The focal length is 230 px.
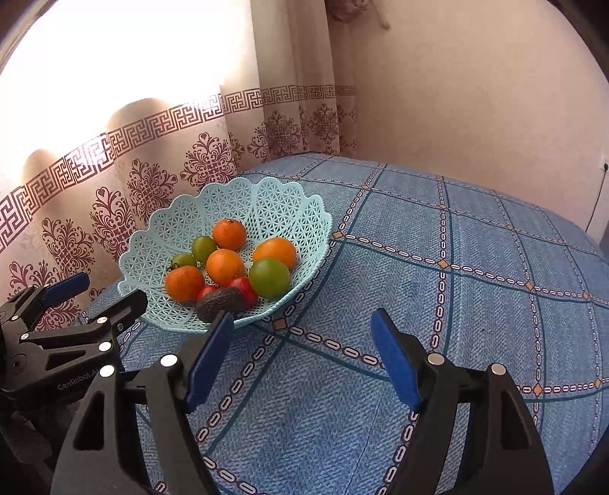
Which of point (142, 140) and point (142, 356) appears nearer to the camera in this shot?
point (142, 356)

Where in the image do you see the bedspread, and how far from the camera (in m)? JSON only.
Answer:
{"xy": [476, 286], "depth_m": 0.198}

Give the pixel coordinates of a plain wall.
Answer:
(476, 95)

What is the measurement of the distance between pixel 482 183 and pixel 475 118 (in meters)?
0.320

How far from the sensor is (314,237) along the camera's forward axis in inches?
9.03

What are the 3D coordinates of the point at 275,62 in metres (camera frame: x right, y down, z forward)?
(-0.071, -0.489, 0.461)

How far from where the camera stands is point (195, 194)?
44.9cm

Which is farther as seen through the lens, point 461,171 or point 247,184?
point 461,171

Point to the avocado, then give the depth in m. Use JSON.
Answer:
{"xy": [221, 303], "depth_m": 0.157}

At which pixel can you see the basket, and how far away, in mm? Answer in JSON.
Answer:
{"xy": [247, 202], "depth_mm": 295}

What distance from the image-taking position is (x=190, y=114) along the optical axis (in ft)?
1.125

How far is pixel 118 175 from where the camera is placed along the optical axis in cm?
24.3

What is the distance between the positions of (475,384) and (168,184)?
52.6cm

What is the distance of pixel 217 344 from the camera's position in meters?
0.085

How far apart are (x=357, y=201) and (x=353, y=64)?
38.65 inches

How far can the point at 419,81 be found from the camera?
2.458ft

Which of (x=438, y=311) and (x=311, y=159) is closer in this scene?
(x=438, y=311)

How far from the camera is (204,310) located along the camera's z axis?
0.515 ft

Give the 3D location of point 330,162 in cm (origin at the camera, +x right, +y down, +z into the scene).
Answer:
(5.9, -19.2, 47.7)

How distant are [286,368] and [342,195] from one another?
259mm

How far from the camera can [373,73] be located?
82.8 cm
